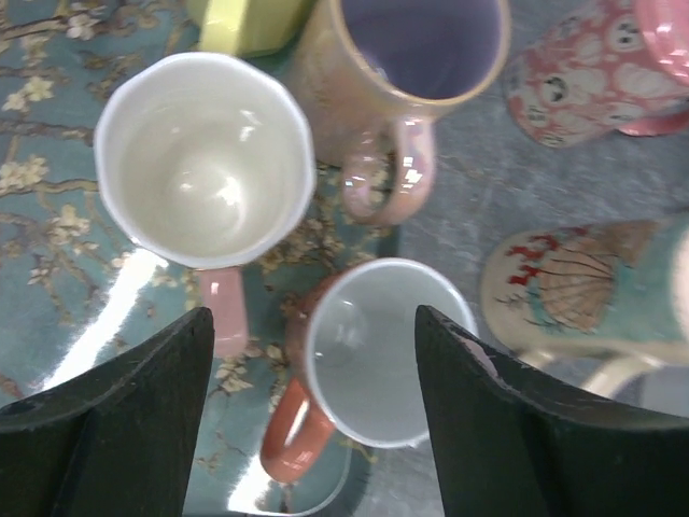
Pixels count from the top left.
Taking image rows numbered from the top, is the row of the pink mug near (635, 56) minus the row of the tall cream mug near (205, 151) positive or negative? Negative
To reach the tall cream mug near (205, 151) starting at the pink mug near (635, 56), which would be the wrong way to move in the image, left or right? Right
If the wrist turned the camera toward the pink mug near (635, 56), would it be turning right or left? Right
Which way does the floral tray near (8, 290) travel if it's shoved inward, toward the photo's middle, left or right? Right
